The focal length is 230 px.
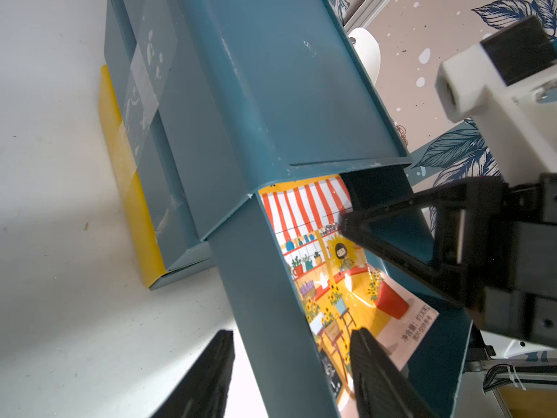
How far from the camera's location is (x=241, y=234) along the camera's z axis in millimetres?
111

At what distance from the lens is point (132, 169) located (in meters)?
0.21

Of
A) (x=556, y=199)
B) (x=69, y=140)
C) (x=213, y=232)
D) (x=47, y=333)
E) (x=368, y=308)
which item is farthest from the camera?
(x=69, y=140)

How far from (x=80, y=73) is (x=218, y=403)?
37.6cm

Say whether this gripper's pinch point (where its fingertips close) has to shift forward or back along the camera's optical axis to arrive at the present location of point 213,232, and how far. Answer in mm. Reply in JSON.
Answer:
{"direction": "forward", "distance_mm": 33}

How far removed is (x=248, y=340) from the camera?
4.89 inches

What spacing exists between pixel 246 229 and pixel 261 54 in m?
0.09

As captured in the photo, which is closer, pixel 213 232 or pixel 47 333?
pixel 213 232

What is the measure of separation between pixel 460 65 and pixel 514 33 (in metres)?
0.02

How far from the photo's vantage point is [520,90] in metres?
0.10

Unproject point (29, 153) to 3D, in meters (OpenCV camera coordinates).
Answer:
(-0.238, -0.050, 0.240)

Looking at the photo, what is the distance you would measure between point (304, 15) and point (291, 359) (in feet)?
0.75

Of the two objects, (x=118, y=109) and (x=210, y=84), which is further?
(x=118, y=109)

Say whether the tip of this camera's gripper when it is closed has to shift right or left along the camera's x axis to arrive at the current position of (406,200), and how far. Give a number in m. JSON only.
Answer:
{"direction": "right", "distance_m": 0.066}

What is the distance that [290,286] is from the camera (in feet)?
0.31

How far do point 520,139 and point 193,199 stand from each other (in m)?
0.17

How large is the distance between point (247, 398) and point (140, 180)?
0.794 feet

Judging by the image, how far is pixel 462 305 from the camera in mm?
104

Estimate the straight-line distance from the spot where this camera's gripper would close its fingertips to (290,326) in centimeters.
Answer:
0.4

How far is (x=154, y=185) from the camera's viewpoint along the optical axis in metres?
0.17

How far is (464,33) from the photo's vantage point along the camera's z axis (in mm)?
550

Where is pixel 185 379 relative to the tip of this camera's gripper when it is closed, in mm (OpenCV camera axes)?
(-33, -3, -26)

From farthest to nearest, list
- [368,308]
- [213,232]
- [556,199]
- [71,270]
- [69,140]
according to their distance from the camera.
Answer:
[69,140] > [71,270] > [368,308] > [213,232] > [556,199]

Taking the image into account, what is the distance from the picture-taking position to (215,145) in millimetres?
109

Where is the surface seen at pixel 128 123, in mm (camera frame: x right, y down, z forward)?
(-121, -65, 199)

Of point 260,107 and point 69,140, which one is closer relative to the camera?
point 260,107

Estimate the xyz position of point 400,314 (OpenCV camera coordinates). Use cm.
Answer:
(7.9, 6.4, 14.8)
